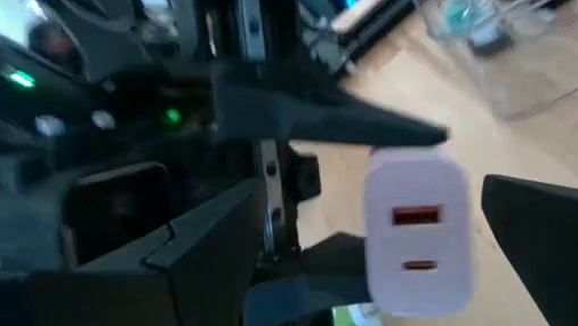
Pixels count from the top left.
[request] how far do my fingers have to go to hit the block at pixel column 417, row 228, each way
[reply] Right by 0.9 centimeters / down by 0.4 centimeters / back by 1.2 centimeters.
